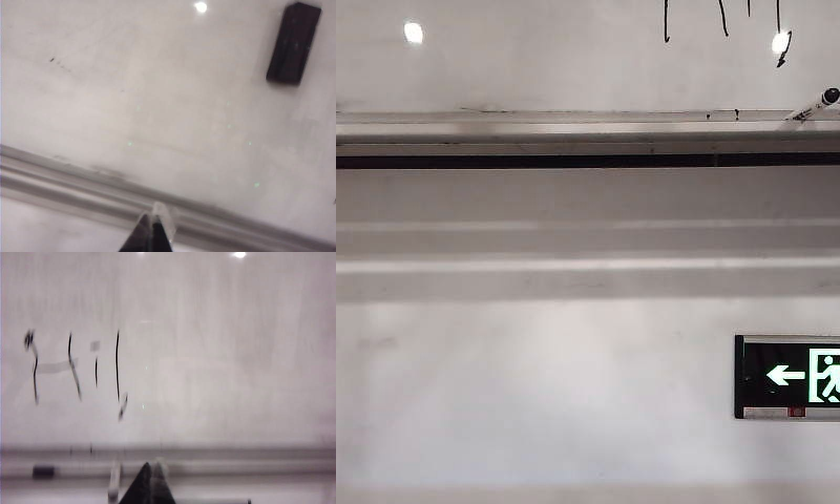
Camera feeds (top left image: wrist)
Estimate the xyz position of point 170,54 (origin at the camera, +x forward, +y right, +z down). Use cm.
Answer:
(39.6, -0.3, -11.9)

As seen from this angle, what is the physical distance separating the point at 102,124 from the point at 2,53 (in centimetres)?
19.0

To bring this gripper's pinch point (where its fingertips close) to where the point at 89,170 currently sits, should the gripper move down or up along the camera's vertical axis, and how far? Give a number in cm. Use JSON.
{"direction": "down", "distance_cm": 4.1}

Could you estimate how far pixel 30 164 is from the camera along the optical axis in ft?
1.354

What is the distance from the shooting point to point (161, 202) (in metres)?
0.445

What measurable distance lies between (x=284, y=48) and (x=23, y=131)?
45.4 cm

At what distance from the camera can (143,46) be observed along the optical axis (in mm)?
391

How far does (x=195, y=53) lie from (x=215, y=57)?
34mm

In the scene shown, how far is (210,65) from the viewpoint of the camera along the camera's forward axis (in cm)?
40.2

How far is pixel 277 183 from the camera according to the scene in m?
0.453

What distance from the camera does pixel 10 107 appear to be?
395mm

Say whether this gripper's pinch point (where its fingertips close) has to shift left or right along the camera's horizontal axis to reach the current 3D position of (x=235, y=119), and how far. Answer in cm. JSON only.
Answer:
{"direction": "right", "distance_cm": 12.2}

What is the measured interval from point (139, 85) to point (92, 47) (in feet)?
0.312

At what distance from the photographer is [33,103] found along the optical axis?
1.300ft

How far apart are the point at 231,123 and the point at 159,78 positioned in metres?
0.149

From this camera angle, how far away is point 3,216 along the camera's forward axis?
0.407 metres

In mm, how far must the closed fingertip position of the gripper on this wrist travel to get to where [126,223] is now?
366

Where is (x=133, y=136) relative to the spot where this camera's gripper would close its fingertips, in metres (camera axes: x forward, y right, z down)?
(0.324, -0.059, -0.020)

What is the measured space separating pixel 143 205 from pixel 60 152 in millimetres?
173

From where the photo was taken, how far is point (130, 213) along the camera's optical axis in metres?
0.421

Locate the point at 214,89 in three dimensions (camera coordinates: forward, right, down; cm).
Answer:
(41.1, 7.2, -6.4)

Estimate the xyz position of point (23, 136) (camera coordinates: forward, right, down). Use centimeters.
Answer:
(40.6, -25.2, 1.7)
